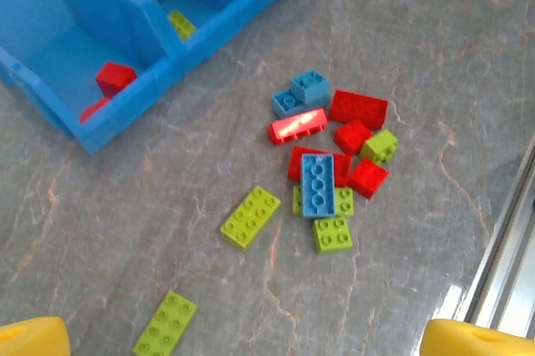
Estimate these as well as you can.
Scanning the photo from right to left, which object comes up first: the loose legos or the flat yellow-green brick near column 166, row 327?
the loose legos
If this photo were mirrored horizontally, would the flat yellow-green brick near column 166, row 327 appear to the right or left of the loose legos?
right
